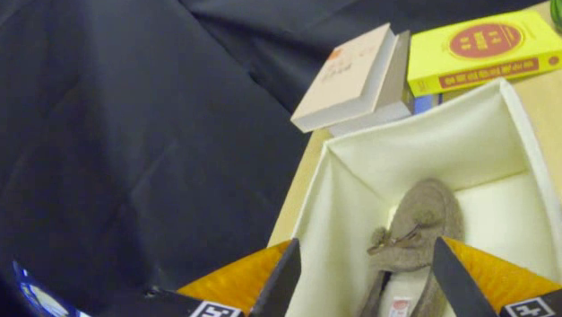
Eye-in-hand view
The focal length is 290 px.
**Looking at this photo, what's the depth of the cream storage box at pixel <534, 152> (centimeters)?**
Looks like 12.0 centimeters.

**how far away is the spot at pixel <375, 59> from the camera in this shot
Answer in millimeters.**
Maybe 456 millimeters.

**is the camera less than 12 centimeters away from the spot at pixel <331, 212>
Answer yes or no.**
No

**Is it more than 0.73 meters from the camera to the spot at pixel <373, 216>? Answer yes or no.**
No

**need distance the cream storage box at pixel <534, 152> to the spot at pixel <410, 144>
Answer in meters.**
Close to 0.137 meters.

